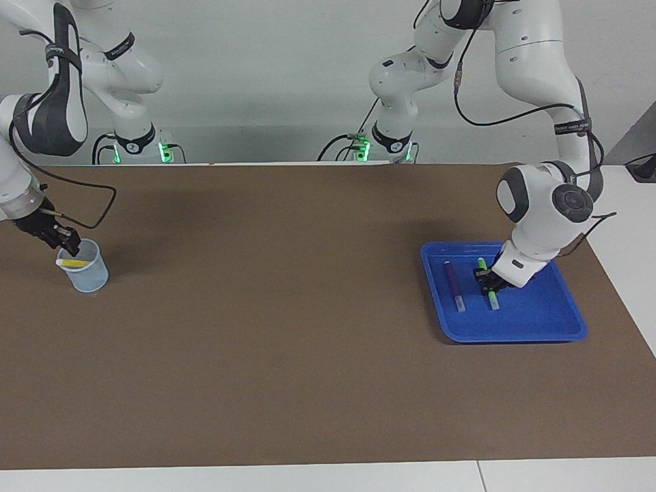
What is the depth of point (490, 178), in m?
1.227
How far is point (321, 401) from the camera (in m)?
0.856
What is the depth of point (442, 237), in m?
1.101
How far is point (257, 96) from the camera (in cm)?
177.4
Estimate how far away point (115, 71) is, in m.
1.082
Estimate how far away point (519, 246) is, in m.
0.800
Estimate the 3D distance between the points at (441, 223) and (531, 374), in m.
0.418
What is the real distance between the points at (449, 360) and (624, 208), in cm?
76.4
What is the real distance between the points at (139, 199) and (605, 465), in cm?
119.0
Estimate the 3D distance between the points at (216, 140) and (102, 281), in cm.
112.7
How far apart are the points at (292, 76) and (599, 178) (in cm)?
120.8
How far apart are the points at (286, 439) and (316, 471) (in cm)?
7.8
